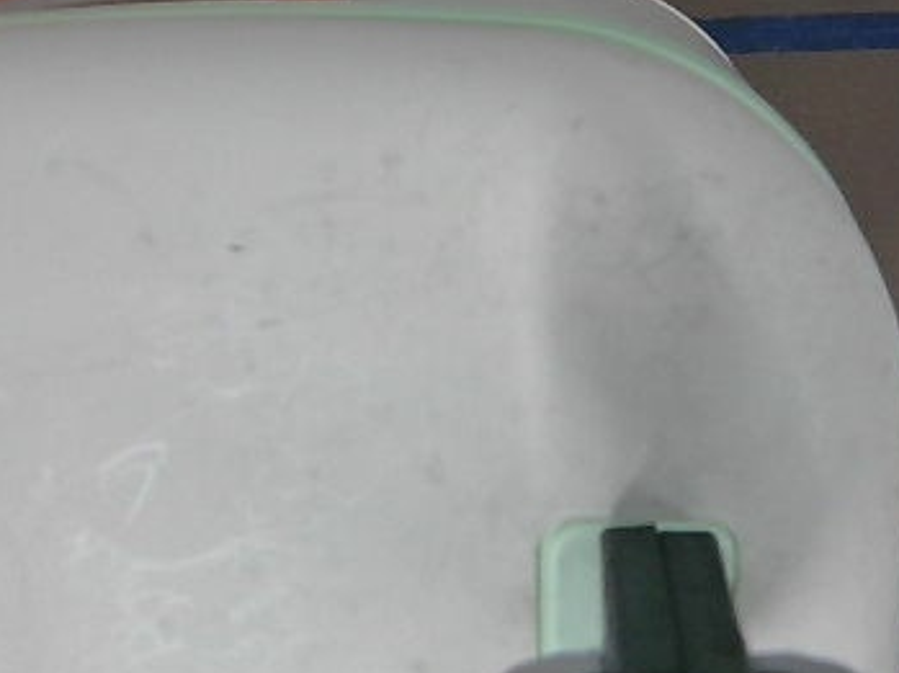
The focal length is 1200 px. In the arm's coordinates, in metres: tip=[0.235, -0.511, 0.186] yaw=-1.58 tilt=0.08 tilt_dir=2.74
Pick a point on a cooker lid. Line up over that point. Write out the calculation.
Cooker lid: at (253, 377)
Where the gripper would land: (636, 257)
Offset right in the picture ~ -0.053 m
Offset up in the picture ~ 0.032 m (as if seen from straight overhead; perspective puts the point's pixel below the landing spot)
Picture right, in the arm's axes = (cos(yaw), sin(yaw)) = (cos(-1.58), sin(-1.58)) = (-0.009, -1.000)
Picture up, in the arm's axes = (-sin(yaw), cos(yaw)) = (1.000, -0.009)
Move = offset right * picture right + offset up * picture up = -0.053 * (-0.009, -1.000) + 0.032 * (1.000, -0.009) = (0.032, 0.053) m
Goal = tip + move = (0.235, -0.511) + (0.032, 0.053) = (0.267, -0.458) m
Length of the move = sqrt(0.032**2 + 0.053**2) = 0.062 m
Lined up already (within 0.02 m)? 0.062 >= 0.02, so no
